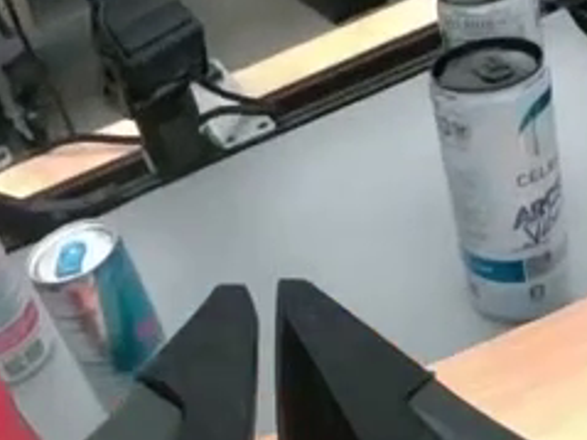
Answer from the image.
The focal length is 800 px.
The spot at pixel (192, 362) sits 3.0 inches from the camera.
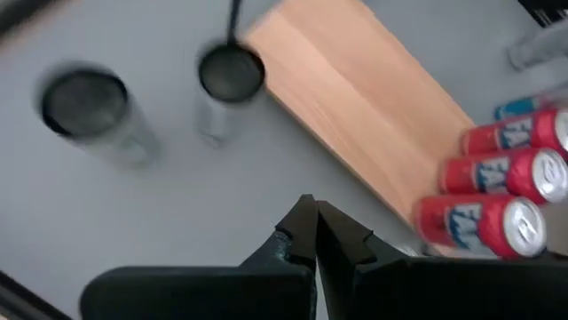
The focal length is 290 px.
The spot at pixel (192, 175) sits 13.7 inches from the camera.
